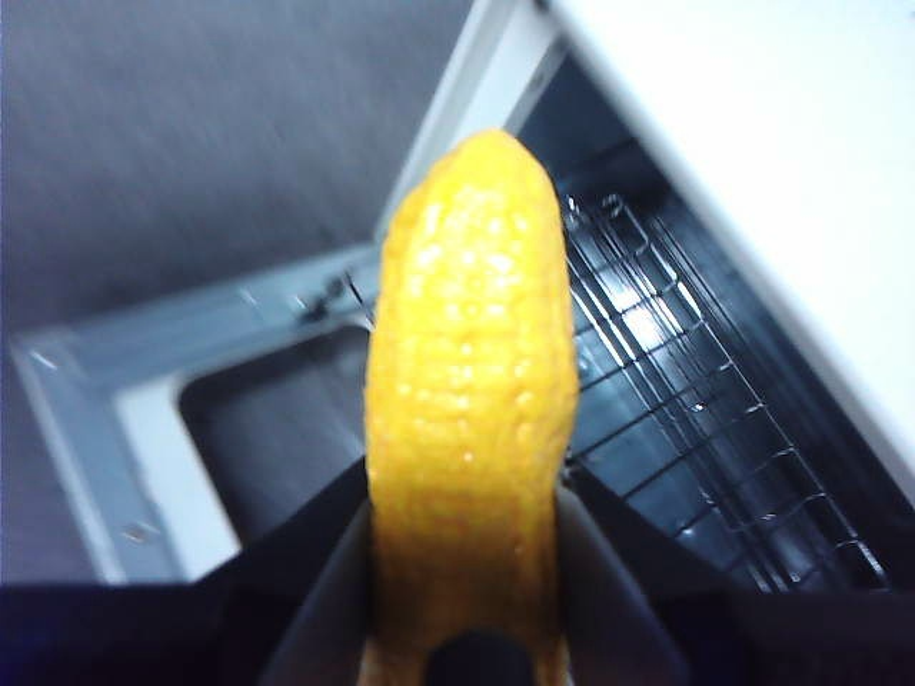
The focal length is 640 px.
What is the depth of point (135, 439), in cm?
23.9
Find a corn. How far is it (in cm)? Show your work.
Position in the image: (472, 356)
Opposite edges: (364, 405), (574, 410)
Span in pixels = sqrt((574 - 364)**2 + (410 - 405)**2) = 210 px
Actual span ~ 3.4 cm
Distance from the camera = focal length * actual span / span in pixels = 640 * 3.4 / 210 = 10.4 cm
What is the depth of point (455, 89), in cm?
25.2
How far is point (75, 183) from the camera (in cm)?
31.2
